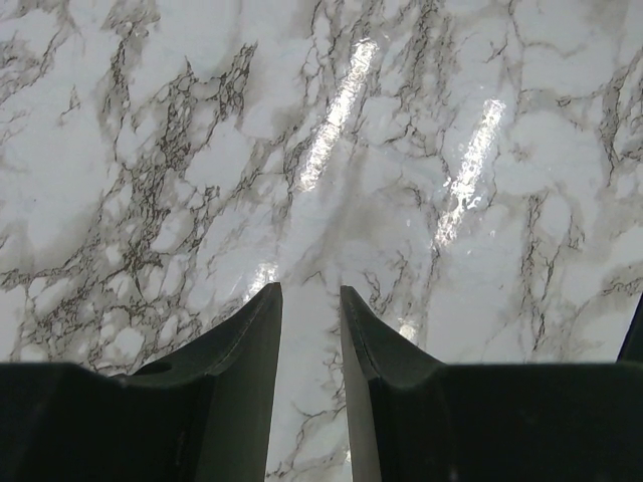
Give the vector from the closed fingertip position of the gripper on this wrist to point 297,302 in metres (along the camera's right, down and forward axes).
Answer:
(-0.014, 0.025, 0.156)

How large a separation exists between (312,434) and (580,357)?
0.223 metres

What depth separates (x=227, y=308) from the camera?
11.90 inches

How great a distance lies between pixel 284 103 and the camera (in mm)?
316

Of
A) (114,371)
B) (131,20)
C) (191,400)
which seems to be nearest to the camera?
(191,400)

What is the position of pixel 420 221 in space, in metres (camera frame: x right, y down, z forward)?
(0.077, -0.020, 0.315)

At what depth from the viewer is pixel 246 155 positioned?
0.311m

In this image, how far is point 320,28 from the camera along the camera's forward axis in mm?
322

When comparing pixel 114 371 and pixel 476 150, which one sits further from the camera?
pixel 476 150

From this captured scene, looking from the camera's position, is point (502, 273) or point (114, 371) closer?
point (114, 371)

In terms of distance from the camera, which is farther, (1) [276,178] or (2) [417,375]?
(1) [276,178]

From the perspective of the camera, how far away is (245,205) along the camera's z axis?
30.8 centimetres

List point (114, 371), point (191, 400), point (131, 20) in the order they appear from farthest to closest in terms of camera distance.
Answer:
point (131, 20), point (114, 371), point (191, 400)

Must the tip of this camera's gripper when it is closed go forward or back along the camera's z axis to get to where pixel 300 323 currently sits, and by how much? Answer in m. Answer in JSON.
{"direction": "forward", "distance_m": 0.155}

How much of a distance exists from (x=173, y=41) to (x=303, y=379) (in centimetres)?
28.8

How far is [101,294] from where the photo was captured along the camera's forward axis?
0.976ft

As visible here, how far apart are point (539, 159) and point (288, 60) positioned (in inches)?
8.74

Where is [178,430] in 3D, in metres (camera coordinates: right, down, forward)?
(-0.020, 0.025, 0.053)

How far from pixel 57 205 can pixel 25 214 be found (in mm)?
25

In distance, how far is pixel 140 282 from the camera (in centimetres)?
30.0

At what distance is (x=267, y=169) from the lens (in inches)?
12.26

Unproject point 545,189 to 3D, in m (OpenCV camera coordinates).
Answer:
(0.183, -0.047, 0.323)

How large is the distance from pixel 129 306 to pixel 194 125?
0.492 feet

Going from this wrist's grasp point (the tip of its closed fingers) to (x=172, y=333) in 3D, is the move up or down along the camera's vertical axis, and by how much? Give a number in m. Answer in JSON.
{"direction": "down", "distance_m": 0.048}

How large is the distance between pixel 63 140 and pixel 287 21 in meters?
0.202

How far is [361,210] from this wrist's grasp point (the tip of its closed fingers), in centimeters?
17.4

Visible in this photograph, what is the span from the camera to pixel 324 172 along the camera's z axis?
0.314 m
